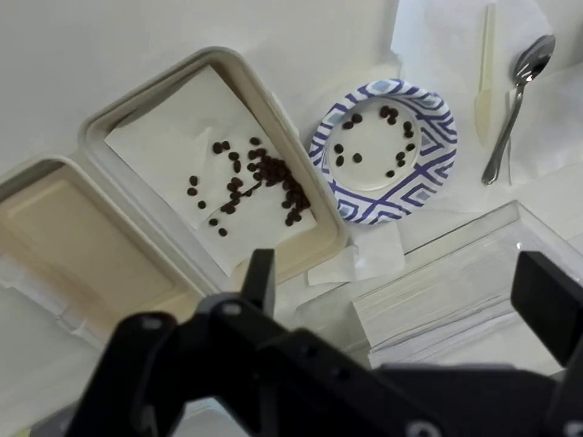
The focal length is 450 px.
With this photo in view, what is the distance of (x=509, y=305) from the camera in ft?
1.530

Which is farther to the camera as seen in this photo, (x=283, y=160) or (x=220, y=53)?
(x=283, y=160)

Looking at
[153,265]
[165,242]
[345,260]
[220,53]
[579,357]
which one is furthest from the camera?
[345,260]

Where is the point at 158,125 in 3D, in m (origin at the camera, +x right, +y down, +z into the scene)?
(-0.119, -0.083, 0.406)

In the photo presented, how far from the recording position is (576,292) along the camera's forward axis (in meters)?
0.123

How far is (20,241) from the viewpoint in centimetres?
44.8

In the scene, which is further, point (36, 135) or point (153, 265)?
point (153, 265)

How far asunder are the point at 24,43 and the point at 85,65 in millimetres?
45

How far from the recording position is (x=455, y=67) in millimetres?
429

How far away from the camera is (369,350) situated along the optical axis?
52.9 centimetres

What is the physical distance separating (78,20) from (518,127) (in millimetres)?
437

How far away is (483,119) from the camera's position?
1.535 feet

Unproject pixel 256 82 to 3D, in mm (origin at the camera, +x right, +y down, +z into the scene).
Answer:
(-28, -110, 361)

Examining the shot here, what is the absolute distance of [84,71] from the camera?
377mm

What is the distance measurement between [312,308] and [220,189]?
214mm

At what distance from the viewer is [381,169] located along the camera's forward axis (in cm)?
47.6

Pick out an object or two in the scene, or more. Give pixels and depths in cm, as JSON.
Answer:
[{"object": "shallow round bowl", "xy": [378, 141], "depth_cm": 45.8}]

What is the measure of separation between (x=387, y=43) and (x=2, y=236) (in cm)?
40.7
